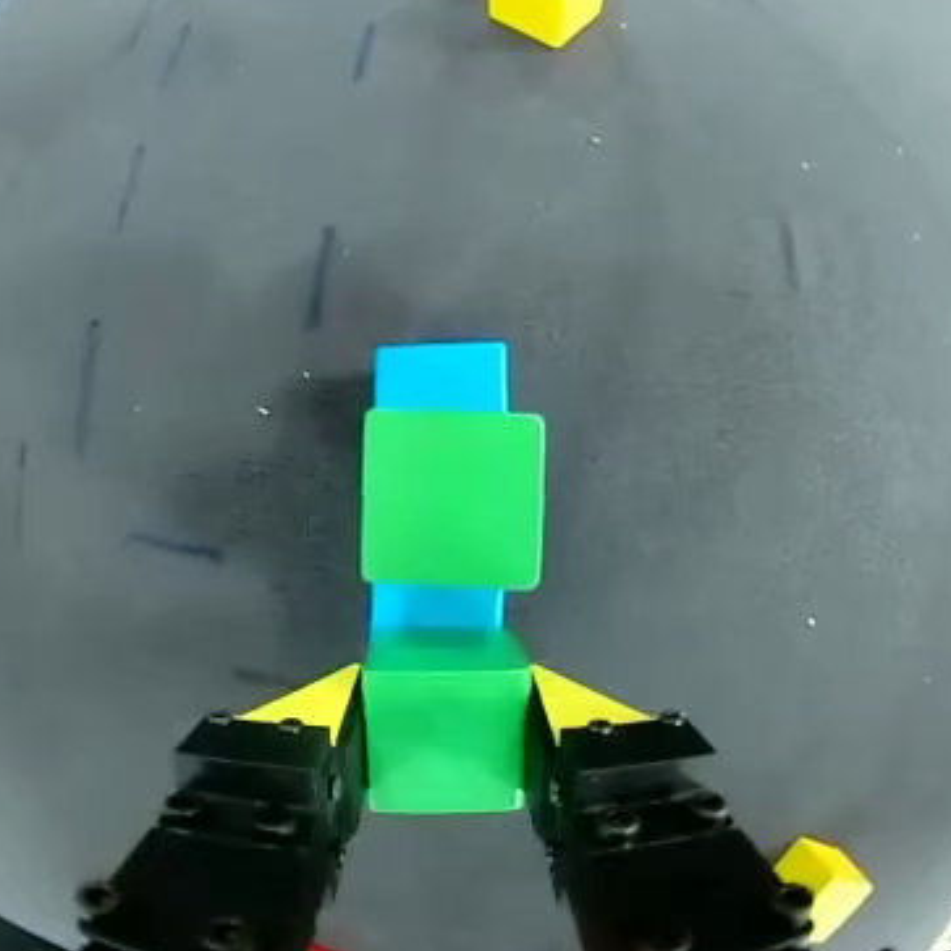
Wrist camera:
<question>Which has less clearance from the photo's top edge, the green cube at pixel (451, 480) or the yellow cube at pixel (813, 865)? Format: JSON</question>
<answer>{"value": "the green cube"}</answer>
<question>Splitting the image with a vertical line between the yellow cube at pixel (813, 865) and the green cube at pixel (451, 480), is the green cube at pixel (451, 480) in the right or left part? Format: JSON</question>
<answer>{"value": "left"}</answer>
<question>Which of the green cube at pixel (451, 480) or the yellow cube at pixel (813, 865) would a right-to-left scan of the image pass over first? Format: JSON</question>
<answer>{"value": "the yellow cube"}</answer>
